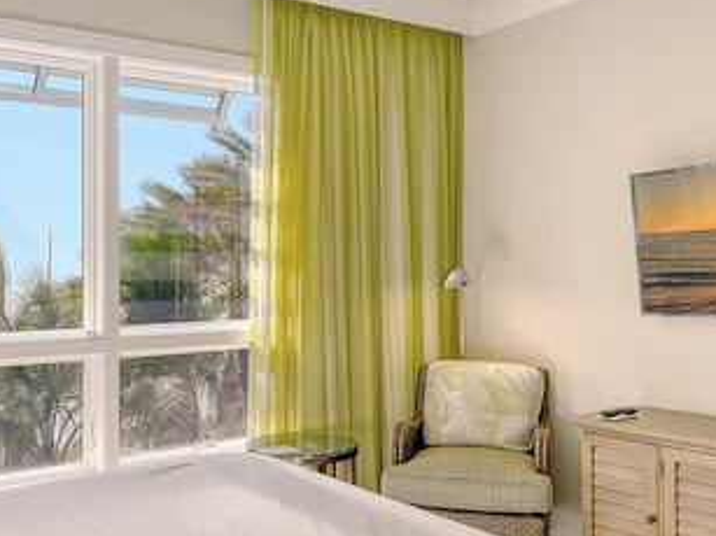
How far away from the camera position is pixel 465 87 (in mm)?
4823

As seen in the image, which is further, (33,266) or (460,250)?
(460,250)

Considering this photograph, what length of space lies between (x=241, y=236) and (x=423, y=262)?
1.03m

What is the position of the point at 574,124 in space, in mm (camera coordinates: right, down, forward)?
(1064, -702, 4245)

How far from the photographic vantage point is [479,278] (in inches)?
187

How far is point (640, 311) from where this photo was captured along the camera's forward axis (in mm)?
3913

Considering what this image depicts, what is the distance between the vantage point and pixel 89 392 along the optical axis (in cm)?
371

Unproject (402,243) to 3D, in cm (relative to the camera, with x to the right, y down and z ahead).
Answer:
(23, -13, 452)

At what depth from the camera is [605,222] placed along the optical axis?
4.08 meters

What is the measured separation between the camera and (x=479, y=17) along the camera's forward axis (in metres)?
4.66

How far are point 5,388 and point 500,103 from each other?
290 cm

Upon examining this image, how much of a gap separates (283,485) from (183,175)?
2239 millimetres

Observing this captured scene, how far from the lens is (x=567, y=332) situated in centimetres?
425

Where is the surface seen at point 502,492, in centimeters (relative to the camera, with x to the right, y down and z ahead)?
(62, 97, 360)

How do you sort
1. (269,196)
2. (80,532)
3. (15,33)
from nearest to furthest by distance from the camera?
(80,532) < (15,33) < (269,196)

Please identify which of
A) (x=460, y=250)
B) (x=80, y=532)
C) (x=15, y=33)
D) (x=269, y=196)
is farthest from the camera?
(x=460, y=250)

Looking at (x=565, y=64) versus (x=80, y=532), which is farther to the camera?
(x=565, y=64)

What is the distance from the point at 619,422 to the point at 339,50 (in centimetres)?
227

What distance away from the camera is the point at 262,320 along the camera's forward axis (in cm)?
403

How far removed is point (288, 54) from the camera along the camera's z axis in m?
4.14

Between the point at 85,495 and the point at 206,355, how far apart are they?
194 cm

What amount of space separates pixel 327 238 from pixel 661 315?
1601 millimetres

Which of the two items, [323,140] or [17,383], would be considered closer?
[17,383]
